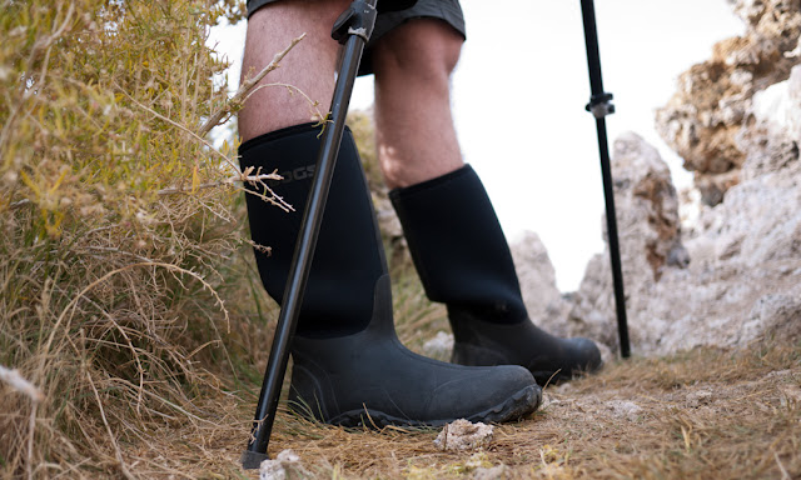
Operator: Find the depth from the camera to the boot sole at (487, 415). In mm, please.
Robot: 1036
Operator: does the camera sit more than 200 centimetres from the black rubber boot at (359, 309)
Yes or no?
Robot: no
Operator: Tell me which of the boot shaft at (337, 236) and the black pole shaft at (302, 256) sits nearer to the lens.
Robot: black pole shaft
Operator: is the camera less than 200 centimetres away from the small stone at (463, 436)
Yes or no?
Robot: yes
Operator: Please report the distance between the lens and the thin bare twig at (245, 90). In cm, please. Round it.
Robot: 94
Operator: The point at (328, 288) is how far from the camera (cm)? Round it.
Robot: 108
